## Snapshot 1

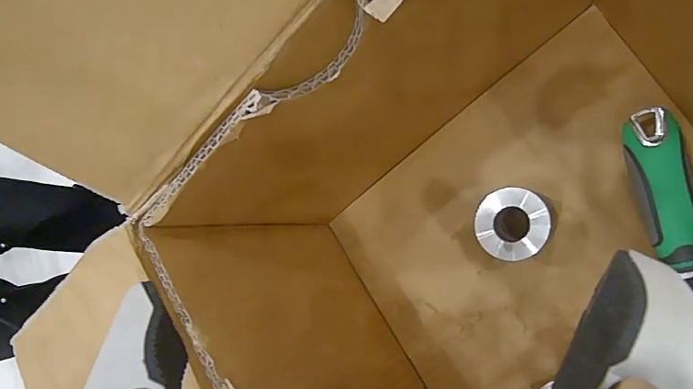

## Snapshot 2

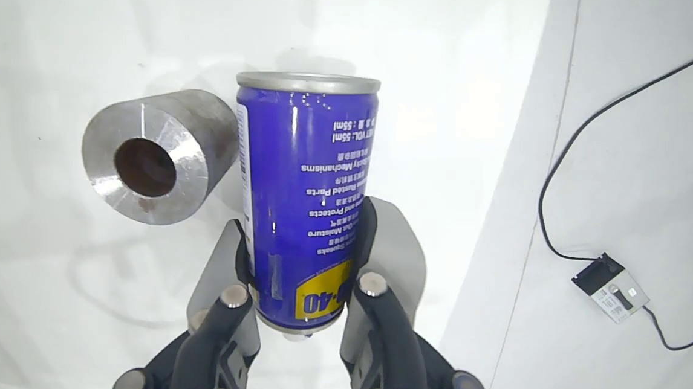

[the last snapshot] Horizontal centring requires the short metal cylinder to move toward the right.
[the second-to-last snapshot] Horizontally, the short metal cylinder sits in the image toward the right.
